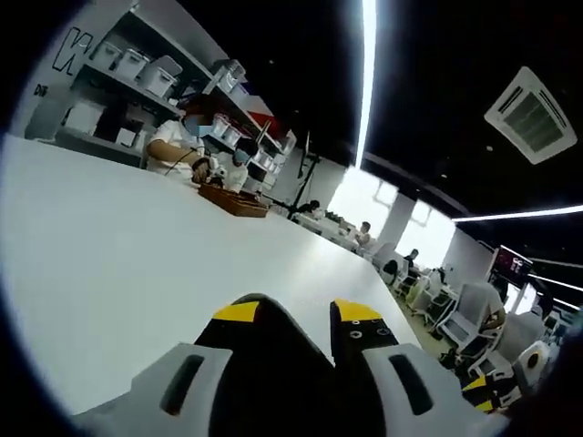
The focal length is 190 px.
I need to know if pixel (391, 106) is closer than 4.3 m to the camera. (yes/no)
Yes.
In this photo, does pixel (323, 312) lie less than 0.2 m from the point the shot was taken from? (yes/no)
No.
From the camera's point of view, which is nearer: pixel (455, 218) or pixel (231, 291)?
Pixel (231, 291) is closest.
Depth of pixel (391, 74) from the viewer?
It's about 1.72 m away.
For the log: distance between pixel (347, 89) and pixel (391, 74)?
Close to 0.84 m.
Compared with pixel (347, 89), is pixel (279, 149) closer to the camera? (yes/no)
No.
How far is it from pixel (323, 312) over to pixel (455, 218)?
Approximately 6.56 m.
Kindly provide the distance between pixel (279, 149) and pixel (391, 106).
Around 2.52 m, point to point.
